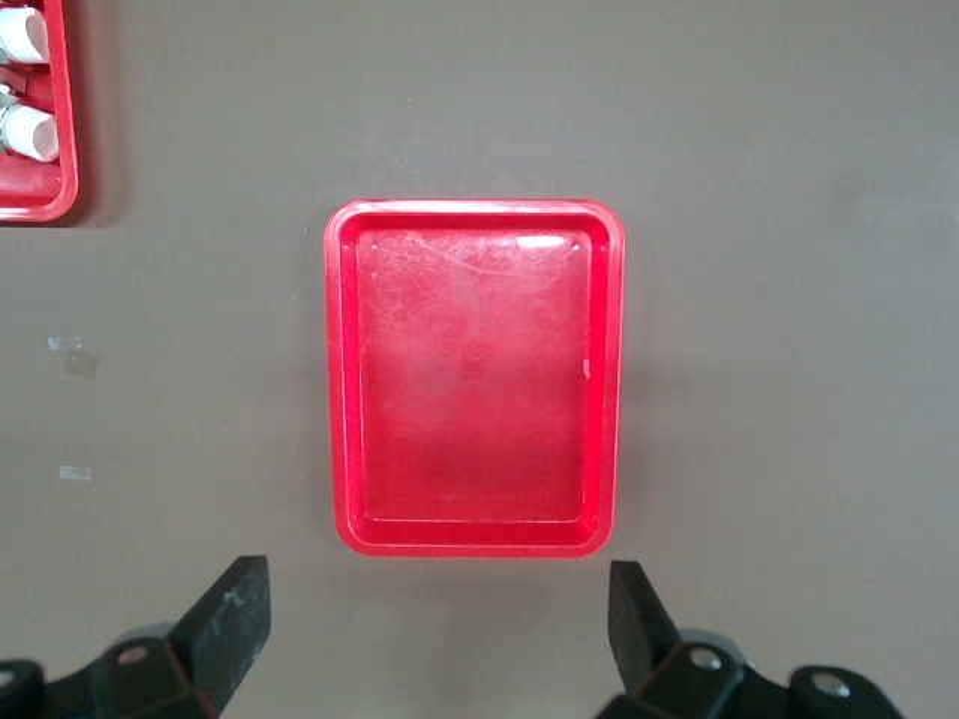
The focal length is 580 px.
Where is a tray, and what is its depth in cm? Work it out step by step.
Position in the image: (474, 310)
Edges: (474, 201), (474, 556)
Size in the image = 556 − 201 = 355 px
Actual size ≈ 32.9 cm
Depth = focal length × actual size ÷ size in the image = 580 × 32.9 ÷ 355 = 53.8 cm
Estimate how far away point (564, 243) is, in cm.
53.3
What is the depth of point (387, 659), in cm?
60.4
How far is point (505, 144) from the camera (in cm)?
52.2
